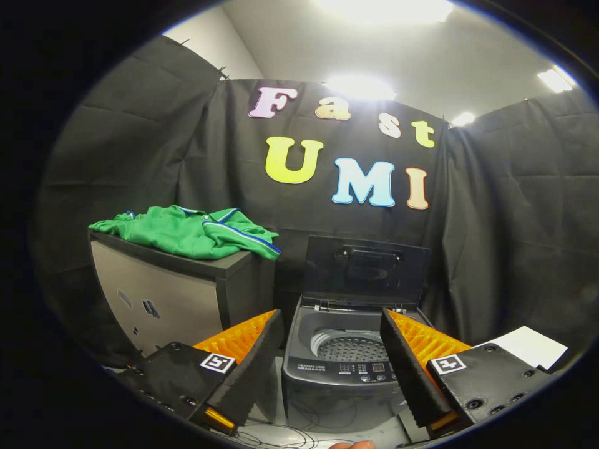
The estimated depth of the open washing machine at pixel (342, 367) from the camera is 305 mm.
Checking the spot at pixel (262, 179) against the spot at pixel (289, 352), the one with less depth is the spot at pixel (289, 352).
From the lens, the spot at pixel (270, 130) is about 1086 mm away.
